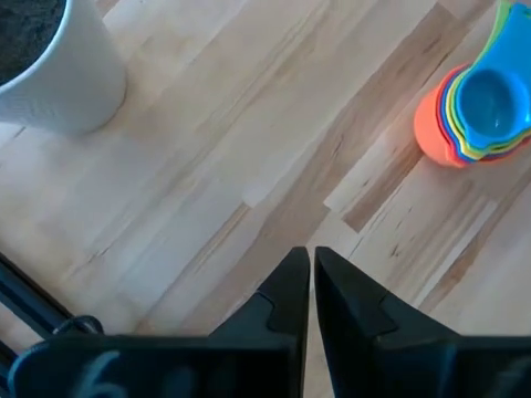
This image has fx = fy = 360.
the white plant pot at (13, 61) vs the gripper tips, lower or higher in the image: higher
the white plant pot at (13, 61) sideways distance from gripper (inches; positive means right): -6.6
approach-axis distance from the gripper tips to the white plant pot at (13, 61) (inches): 5.0
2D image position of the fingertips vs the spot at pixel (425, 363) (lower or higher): higher
